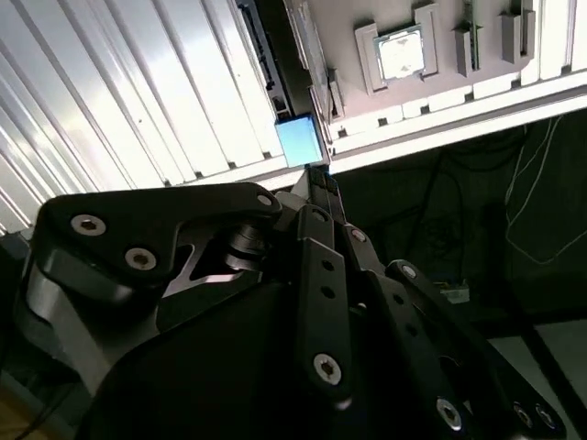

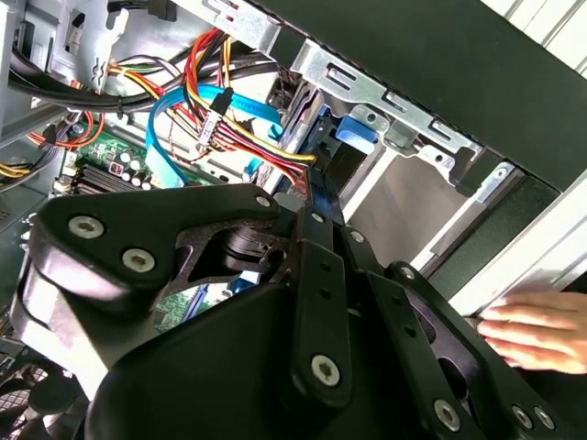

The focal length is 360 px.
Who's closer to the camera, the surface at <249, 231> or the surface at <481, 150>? surface at <249, 231>
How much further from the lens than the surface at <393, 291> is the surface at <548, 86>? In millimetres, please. 29
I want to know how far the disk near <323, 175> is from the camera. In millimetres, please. 157
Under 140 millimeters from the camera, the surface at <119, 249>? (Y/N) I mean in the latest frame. Y
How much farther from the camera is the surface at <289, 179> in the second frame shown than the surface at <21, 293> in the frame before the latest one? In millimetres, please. 93
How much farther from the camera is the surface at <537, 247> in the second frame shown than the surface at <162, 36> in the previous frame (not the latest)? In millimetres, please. 60
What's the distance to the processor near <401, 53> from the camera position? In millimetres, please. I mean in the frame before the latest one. 295
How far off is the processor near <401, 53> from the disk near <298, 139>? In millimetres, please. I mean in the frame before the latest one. 160
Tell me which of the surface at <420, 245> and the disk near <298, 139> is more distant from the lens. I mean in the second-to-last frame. surface at <420, 245>
